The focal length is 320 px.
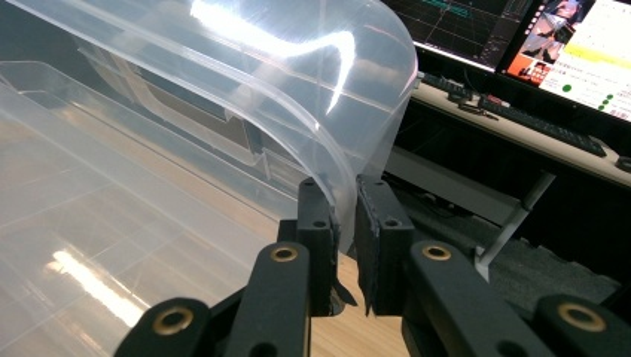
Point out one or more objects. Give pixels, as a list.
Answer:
- lid [298,112]

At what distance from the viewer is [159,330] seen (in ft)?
0.17

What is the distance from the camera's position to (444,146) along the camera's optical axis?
1807mm

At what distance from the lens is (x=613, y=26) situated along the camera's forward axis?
1.14 m

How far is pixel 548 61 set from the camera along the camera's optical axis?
4.143 feet

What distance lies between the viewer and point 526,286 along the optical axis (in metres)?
1.62

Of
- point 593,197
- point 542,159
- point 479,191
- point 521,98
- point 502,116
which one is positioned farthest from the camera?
point 593,197

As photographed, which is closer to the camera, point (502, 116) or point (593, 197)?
point (502, 116)

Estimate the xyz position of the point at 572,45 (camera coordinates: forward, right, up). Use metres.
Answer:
(1.212, 0.971, 0.504)

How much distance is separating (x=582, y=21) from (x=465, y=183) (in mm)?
752

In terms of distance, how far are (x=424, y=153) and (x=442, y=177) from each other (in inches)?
11.62

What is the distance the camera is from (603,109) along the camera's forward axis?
1.25 m

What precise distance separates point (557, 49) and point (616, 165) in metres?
0.51

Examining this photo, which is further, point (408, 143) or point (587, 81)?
point (408, 143)

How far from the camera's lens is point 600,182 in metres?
0.88

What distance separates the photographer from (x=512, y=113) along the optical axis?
123.1 centimetres

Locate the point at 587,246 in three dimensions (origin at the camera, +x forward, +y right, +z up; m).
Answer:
(1.834, 1.556, -0.386)

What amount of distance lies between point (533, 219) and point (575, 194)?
0.25m
